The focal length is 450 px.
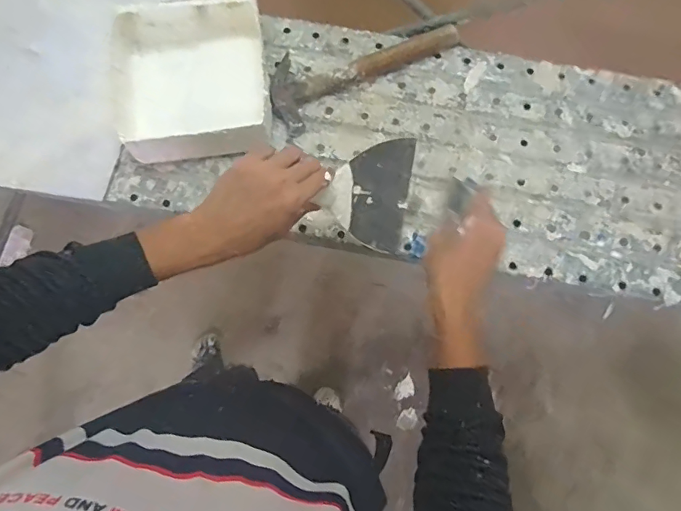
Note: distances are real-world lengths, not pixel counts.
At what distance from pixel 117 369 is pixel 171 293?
317mm

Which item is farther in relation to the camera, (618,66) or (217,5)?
(618,66)

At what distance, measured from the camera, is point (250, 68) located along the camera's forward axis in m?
0.76

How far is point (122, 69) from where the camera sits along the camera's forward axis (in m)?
0.69

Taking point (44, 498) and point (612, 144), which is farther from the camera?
point (612, 144)

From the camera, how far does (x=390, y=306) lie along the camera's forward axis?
158.1 cm

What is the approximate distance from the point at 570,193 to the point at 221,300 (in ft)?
4.15

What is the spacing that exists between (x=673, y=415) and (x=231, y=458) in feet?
5.24

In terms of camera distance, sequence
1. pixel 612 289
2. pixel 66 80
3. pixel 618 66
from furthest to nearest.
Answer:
pixel 618 66 > pixel 66 80 > pixel 612 289

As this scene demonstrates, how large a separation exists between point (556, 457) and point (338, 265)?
95.7cm

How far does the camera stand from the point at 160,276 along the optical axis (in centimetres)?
44.9

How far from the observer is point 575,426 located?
1503 mm

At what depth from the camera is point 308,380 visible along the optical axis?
1571 millimetres

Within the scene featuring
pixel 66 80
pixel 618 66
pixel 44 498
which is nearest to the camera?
pixel 44 498

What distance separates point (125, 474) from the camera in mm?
312

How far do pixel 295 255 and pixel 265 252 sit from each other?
0.370ft

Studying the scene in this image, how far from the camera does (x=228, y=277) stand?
1.65m

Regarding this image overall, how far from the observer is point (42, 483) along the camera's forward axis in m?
0.28

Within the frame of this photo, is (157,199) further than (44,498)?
Yes

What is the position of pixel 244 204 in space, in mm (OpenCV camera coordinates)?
(-98, -52, 455)

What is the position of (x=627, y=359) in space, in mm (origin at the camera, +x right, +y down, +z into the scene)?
(966, 352, 1508)

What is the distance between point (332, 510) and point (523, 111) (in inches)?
25.55

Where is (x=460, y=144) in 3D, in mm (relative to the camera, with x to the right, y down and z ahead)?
(191, -177, 714)
